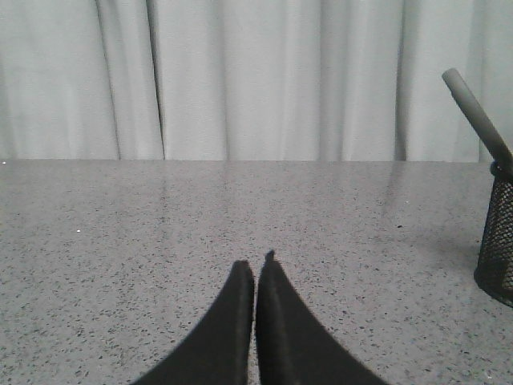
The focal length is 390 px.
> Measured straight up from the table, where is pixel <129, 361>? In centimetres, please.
0.0
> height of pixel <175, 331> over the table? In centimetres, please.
0.0
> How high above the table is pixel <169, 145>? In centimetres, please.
2.4
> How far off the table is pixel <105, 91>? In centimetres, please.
10.8
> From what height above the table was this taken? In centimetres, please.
17.6
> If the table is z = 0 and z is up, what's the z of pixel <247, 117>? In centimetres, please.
6.7
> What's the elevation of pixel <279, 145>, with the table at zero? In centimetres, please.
2.3
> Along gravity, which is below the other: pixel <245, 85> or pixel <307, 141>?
pixel <307, 141>
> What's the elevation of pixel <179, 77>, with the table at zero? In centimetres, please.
13.2
